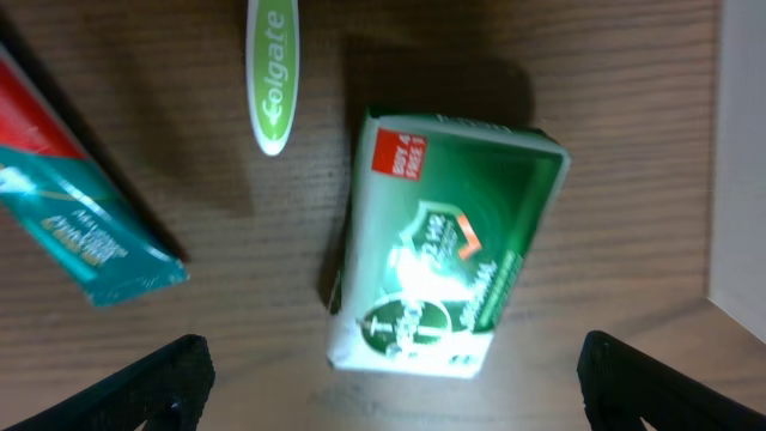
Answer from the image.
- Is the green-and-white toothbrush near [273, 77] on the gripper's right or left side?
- Left, I think.
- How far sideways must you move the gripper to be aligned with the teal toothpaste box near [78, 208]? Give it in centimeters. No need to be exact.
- 9cm left to line up with the teal toothpaste box near [78, 208].
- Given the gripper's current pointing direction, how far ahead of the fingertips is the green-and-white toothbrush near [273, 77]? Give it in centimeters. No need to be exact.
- Looks like 3cm.
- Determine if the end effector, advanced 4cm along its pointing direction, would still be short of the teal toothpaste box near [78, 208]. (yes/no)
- no
